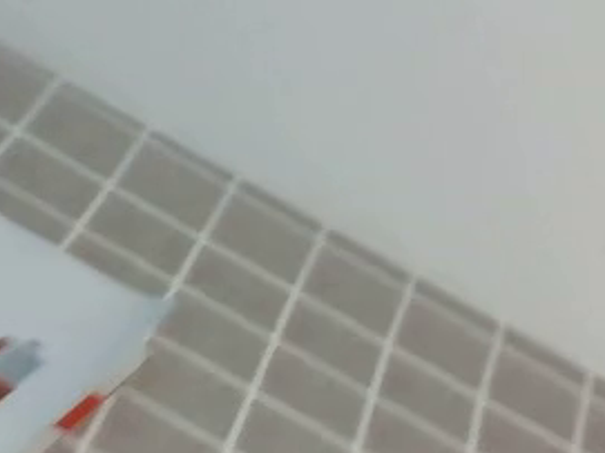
Depth reading at point [173, 246]?
a) 59 cm
b) 34 cm
a
How far away does point [478, 132] sit from the point where this was shot?
a) 30 cm
b) 62 cm
b
Quick one: depth of point [501, 351]?
a) 33 cm
b) 65 cm
b
If I'm looking through this camera, how far away is point [434, 309]?
a) 137 cm
b) 65 cm
b
Of the two, point [590, 304] and point [59, 284], which is closest to the camera?
a) point [590, 304]
b) point [59, 284]
b
